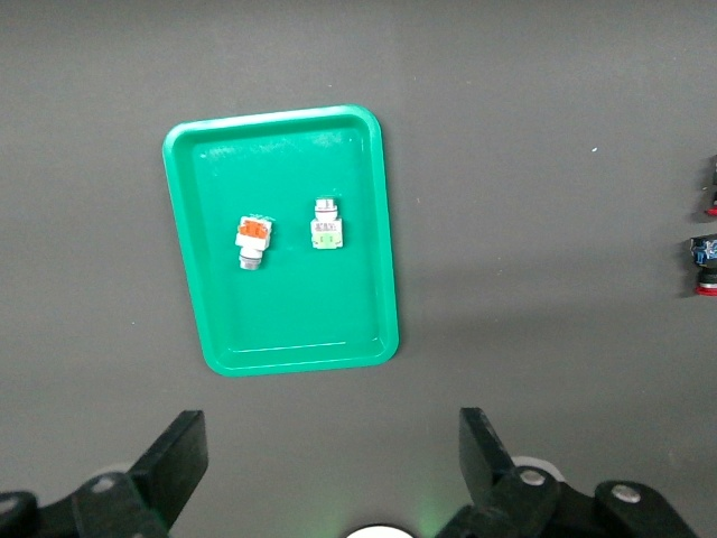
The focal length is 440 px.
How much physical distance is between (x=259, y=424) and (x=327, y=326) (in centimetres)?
18.7

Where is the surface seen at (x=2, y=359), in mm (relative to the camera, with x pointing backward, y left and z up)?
(-619, 516, -123)

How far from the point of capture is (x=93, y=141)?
0.543m

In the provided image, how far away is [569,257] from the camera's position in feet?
1.880

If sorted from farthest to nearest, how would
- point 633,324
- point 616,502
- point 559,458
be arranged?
point 559,458
point 633,324
point 616,502

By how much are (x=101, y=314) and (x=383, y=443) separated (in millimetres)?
444

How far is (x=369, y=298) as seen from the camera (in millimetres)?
588

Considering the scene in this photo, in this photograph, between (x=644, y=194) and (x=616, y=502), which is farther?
(x=644, y=194)

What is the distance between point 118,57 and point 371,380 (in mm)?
524

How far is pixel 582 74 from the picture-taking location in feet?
1.697

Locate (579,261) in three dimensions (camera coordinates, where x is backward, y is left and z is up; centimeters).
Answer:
(-57.4, -28.9, 1.6)

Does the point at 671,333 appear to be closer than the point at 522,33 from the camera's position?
No

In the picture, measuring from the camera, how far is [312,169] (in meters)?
0.548

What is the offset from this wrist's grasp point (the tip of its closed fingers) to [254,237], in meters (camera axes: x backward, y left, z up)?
(-0.381, 0.124, 0.108)

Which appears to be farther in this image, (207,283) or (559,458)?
(559,458)

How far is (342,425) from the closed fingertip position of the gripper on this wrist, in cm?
50.1

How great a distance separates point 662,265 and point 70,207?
0.787 m

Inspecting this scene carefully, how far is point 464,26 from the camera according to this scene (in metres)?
0.506

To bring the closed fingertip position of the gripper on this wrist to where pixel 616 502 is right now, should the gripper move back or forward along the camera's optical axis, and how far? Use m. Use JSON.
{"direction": "back", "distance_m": 0.070}

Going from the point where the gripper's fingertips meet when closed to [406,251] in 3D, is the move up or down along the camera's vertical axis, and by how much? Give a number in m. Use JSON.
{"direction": "up", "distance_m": 0.091}

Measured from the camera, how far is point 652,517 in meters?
0.089

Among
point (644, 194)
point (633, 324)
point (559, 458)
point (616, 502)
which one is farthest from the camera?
point (559, 458)

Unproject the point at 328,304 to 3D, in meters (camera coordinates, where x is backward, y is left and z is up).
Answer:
(-0.591, 0.045, -0.041)

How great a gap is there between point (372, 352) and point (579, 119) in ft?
1.290

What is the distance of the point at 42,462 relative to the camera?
2.170ft

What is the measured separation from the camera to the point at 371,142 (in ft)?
1.683

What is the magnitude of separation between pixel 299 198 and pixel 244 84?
15.1 centimetres
